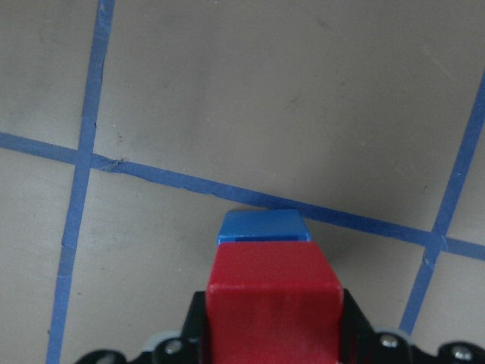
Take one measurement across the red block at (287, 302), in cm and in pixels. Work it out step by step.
Physical span ≈ 5.2 cm
Edge pixels: (206, 302), (342, 302)
Span in pixels = 342 − 206 = 136 px
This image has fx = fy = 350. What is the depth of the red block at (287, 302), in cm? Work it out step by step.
Depth = focal length × physical span ÷ span in pixels = 350 × 5.2 ÷ 136 = 13.4 cm
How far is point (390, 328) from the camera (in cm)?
24.3
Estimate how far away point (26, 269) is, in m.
0.244
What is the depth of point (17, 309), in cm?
25.0
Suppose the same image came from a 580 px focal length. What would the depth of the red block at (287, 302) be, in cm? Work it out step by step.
Depth = focal length × physical span ÷ span in pixels = 580 × 5.2 ÷ 136 = 22.2 cm
